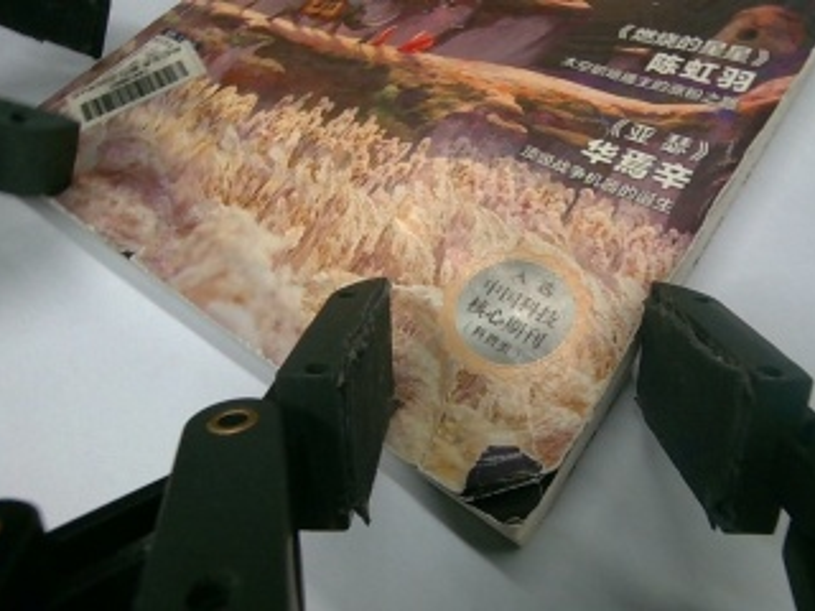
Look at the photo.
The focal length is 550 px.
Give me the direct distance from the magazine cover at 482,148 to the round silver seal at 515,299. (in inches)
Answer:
1.6
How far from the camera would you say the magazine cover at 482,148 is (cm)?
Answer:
12.3
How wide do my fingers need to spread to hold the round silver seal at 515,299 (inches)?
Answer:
0.8
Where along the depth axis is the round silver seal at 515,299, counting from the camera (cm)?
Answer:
10.1
